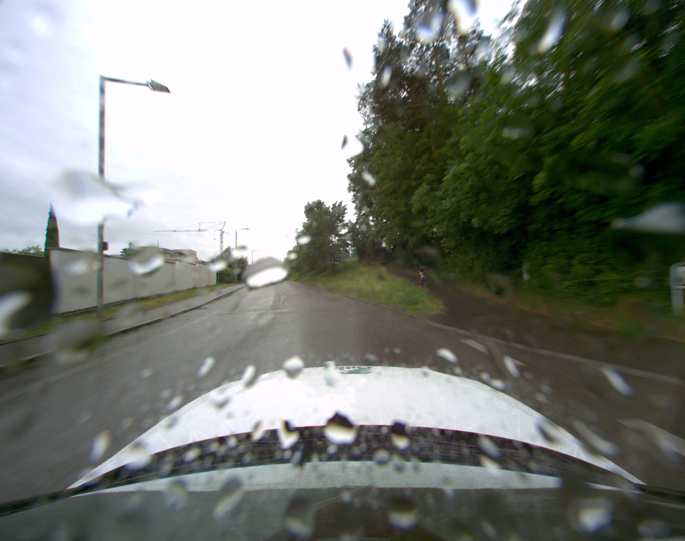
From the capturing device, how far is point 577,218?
710 centimetres

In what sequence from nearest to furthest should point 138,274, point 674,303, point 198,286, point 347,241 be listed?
1. point 674,303
2. point 138,274
3. point 198,286
4. point 347,241

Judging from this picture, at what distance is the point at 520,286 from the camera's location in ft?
29.8

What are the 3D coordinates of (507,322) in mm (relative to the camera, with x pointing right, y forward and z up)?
(3795, 6093, -1265)

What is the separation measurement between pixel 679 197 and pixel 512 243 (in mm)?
5456

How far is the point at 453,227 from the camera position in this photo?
11.2m

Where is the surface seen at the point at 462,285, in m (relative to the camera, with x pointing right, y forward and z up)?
(5.69, 12.69, -0.82)

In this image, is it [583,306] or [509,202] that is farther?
[509,202]

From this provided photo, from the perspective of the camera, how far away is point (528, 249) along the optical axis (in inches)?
360

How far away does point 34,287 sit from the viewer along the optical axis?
785 cm

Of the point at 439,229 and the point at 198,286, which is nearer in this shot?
the point at 439,229

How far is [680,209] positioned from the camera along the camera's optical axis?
16.3 ft

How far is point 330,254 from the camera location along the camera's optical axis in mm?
28520

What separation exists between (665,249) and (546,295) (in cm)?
279

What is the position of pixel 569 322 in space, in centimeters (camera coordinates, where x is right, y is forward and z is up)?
(505, 584, -121)

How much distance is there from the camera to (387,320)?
733cm

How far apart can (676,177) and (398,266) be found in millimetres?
20013

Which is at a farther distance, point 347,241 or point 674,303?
point 347,241

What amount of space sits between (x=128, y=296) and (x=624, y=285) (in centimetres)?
1900

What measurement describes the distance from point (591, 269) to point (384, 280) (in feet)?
27.1

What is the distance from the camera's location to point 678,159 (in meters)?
4.59

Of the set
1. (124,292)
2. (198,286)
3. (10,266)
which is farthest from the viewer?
(198,286)

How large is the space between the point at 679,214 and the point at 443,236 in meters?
11.1
